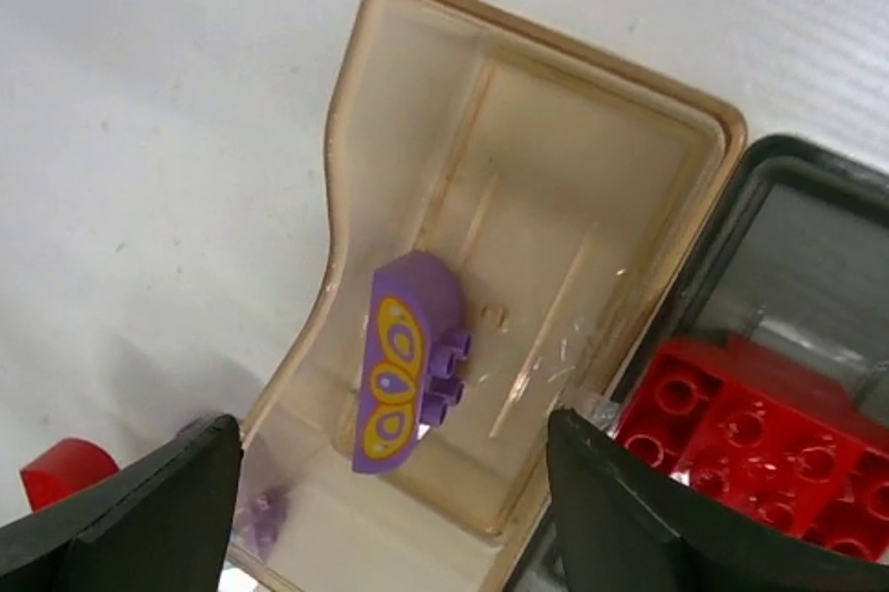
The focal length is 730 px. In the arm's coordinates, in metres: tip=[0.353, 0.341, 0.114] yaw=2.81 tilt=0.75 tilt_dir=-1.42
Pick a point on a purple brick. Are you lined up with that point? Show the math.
Purple brick: at (406, 363)
Spot straight below the gripper: (508, 343)
Gap right in the image ≈ -0.019 m
Gap up in the image ≈ 0.000 m
Image right, in the arm's axes = (cos(yaw), sin(yaw)) = (cos(2.81), sin(2.81)) = (-0.946, 0.326)
Image up, in the arm's axes = (-sin(yaw), cos(yaw)) = (-0.326, -0.946)
Move = gap right × image right + gap up × image up = -0.019 × (-0.946, 0.326) + 0.000 × (-0.326, -0.946) = (0.018, -0.006) m
New position = tip + move = (0.353, 0.341) + (0.018, -0.006) = (0.371, 0.335) m
Distance to move = √(0.018² + (-0.006)²) = 0.019 m
Lined up (within 0.02 m)? 0.019 < 0.02, so yes
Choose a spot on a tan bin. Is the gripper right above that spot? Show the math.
Tan bin: at (561, 131)
Spot straight below the gripper: (508, 343)
Gap right in the image ≈ 0.016 m
Gap up in the image ≈ 0.062 m
Image right, in the arm's axes = (cos(yaw), sin(yaw)) = (cos(2.81), sin(2.81)) = (-0.946, 0.326)
Image up, in the arm's axes = (-sin(yaw), cos(yaw)) = (-0.326, -0.946)
Move = gap right × image right + gap up × image up = 0.016 × (-0.946, 0.326) + 0.062 × (-0.326, -0.946) = (-0.035, -0.053) m
New position = tip + move = (0.353, 0.341) + (-0.035, -0.053) = (0.318, 0.288) m
Distance to move = √((-0.035)² + (-0.053)²) = 0.064 m
Lined up (within 0.02 m)? 0.064 ≥ 0.02, so no
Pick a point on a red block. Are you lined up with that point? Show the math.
Red block: at (772, 442)
Spot straight below the gripper: (508, 343)
Gap right in the image ≈ 0.072 m
Gap up in the image ≈ -0.008 m
Image right, in the arm's axes = (cos(yaw), sin(yaw)) = (cos(2.81), sin(2.81)) = (-0.946, 0.326)
Image up, in the arm's axes = (-sin(yaw), cos(yaw)) = (-0.326, -0.946)
Move = gap right × image right + gap up × image up = 0.072 × (-0.946, 0.326) + (-0.008) × (-0.326, -0.946) = (-0.066, 0.031) m
New position = tip + move = (0.353, 0.341) + (-0.066, 0.031) = (0.287, 0.372) m
Distance to move = √((-0.066)² + 0.031²) = 0.073 m
Lined up (within 0.02 m)? 0.073 ≥ 0.02, so no
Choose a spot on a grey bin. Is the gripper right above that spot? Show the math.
Grey bin: at (855, 275)
Spot straight below the gripper: (508, 343)
Gap right in the image ≈ 0.090 m
Gap up in the image ≈ 0.025 m
Image right, in the arm's axes = (cos(yaw), sin(yaw)) = (cos(2.81), sin(2.81)) = (-0.946, 0.326)
Image up, in the arm's axes = (-sin(yaw), cos(yaw)) = (-0.326, -0.946)
Move = gap right × image right + gap up × image up = 0.090 × (-0.946, 0.326) + 0.025 × (-0.326, -0.946) = (-0.093, 0.006) m
New position = tip + move = (0.353, 0.341) + (-0.093, 0.006) = (0.260, 0.347) m
Distance to move = √((-0.093)² + 0.006²) = 0.093 m
Lined up (within 0.02 m)? 0.093 ≥ 0.02, so no
